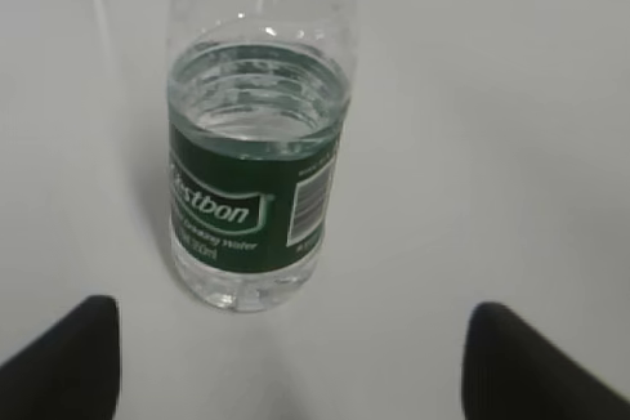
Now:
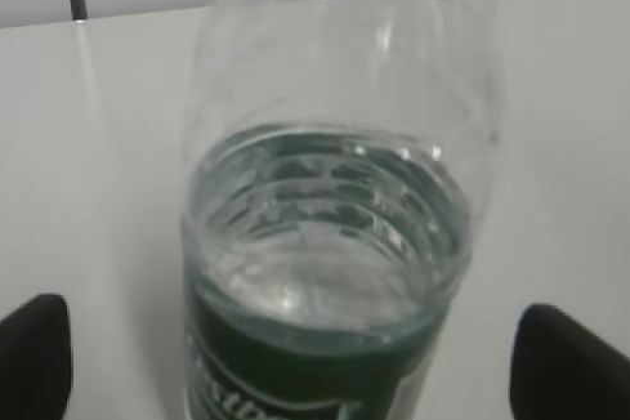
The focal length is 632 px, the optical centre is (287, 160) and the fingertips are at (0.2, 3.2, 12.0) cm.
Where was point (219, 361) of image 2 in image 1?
[189, 172]
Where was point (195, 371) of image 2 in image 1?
[175, 188]
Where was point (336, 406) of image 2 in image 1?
[258, 196]
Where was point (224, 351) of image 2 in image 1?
[192, 163]
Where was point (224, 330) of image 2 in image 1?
[192, 148]
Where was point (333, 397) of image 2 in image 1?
[256, 190]
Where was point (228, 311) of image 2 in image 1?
[195, 135]
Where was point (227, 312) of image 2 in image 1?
[194, 136]
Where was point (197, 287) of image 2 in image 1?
[176, 124]
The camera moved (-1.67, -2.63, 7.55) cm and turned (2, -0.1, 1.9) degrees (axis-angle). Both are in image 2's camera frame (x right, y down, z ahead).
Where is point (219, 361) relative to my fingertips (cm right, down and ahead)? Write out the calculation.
In image 1: (189, 172)
Lens distortion: small
Corrected for the turn = (189, 172) rotated by (-2, 0.1, -1.9) degrees = (191, 197)
Shift in y = 197 - 361 = -164 px
Pixels from centre = 197 - 160 = 37 px
Depth = (focal length * move down - pixels from centre * move ahead) / shift = (632 * (-2.63) - 37 * 7.55) / (-164) = (-1662.16 - 279.35) / (-164) = -1941.51 / (-164) = 11.8 cm
Right of the camera = (x - centre x) * depth / focal length = (219 - 287) * 11.8 / 632 = -1.3 cm
Down from the camera = (y - centre y) * depth / focal length = (361 - 160) * 11.8 / 632 = 3.8 cm
Offset = (right, down, depth) - fingertips = (-1.3, 3.8, 11.8) - (0.2, 3.2, 12.0) = (-1.5, 0.6, -0.2) cm
Would the fingertips close on that exact spot? yes
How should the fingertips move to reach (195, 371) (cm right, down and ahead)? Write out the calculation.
In image 1: (175, 188)
Lens distortion: small
Corrected for the turn = (175, 188) rotated by (-2, 0.1, -1.9) degrees = (177, 214)
Shift in y = 214 - 371 = -157 px
Pixels from centre = 214 - 160 = 54 px
Depth = (focal length * move down - pixels from centre * move ahead) / shift = (632 * (-2.63) - 54 * 7.55) / (-157) = (-1662.16 - 407.7) / (-157) = -2069.86 / (-157) = 13.2 cm
Right of the camera = (x - centre x) * depth / focal length = (195 - 287) * 13.2 / 632 = -1.9 cm
Down from the camera = (y - centre y) * depth / focal length = (371 - 160) * 13.2 / 632 = 4.4 cm
Offset = (right, down, depth) - fingertips = (-1.9, 4.4, 13.2) - (0.2, 3.2, 12.0) = (-2.1, 1.2, 1.2) cm
Would the fingertips close on that exact spot? maybe
